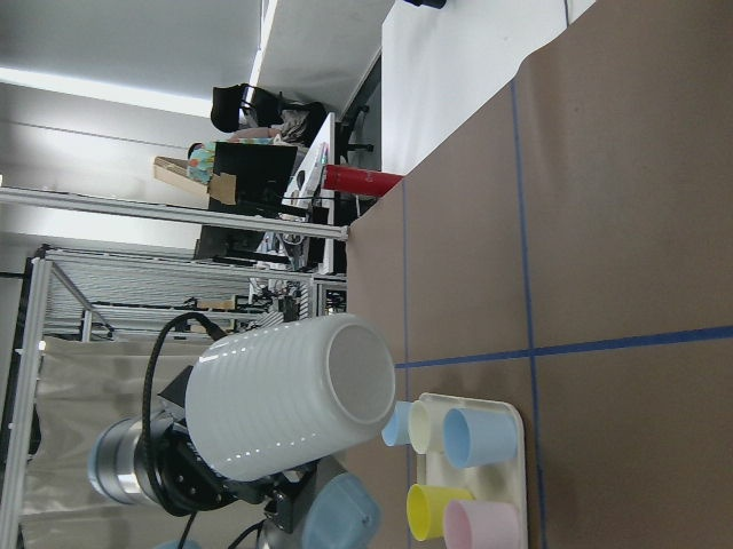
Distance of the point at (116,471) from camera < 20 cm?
no

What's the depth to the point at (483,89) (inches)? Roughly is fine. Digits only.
41

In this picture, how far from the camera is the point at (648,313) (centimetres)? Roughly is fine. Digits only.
52

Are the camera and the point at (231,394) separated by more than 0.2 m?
yes

